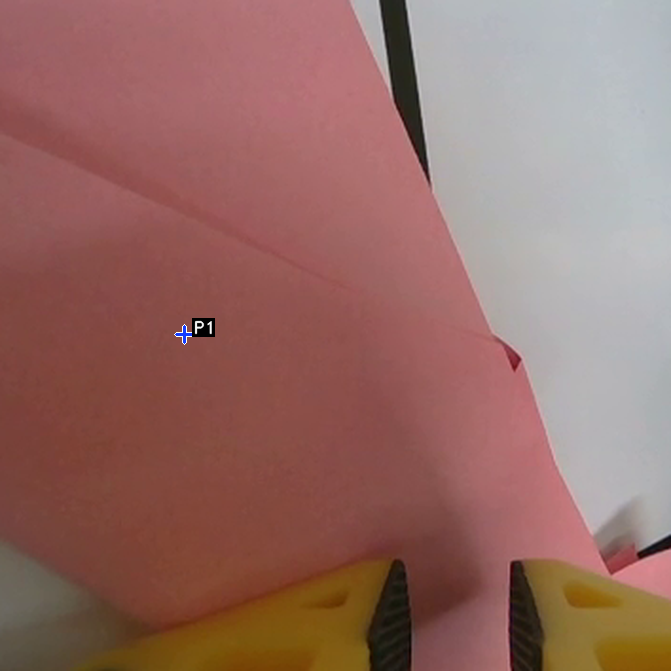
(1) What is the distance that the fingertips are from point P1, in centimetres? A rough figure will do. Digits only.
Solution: 5
